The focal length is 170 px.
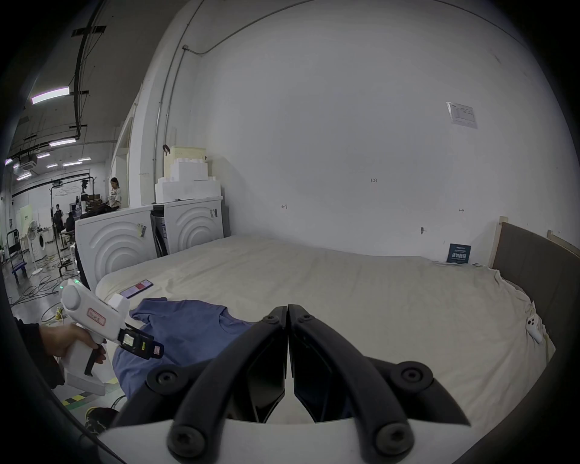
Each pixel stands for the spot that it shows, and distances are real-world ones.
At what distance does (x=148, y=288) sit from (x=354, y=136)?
1399 millimetres

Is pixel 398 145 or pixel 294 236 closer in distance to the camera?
pixel 398 145

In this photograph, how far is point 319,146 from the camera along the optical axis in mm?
1071

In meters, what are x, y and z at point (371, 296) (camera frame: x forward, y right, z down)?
(0.570, 0.301, 0.239)

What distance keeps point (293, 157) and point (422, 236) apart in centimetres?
103.4

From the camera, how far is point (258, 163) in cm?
133.7

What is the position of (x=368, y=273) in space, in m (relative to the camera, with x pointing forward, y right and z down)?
(0.756, 0.372, 0.195)

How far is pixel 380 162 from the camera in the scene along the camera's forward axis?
0.914 meters

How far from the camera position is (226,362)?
0.164ft

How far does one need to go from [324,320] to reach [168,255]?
99.7 centimetres

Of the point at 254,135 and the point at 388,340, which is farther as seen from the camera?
the point at 254,135

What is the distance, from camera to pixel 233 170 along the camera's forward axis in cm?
149.2

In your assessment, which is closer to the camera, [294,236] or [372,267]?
[372,267]

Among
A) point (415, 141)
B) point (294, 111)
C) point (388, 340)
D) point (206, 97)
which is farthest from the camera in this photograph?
point (206, 97)

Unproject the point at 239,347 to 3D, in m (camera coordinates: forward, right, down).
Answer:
(0.060, -0.022, 0.049)

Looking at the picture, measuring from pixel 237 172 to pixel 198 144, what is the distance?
32.20 inches

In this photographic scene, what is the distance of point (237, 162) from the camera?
4.747 feet

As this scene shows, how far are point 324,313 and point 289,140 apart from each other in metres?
1.155

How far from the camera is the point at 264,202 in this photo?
139.1 centimetres

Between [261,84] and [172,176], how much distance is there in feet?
3.604

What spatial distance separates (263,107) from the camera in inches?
46.78

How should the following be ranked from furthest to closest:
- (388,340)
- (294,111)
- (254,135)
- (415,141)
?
(254,135), (294,111), (415,141), (388,340)

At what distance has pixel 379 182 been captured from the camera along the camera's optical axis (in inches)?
37.18
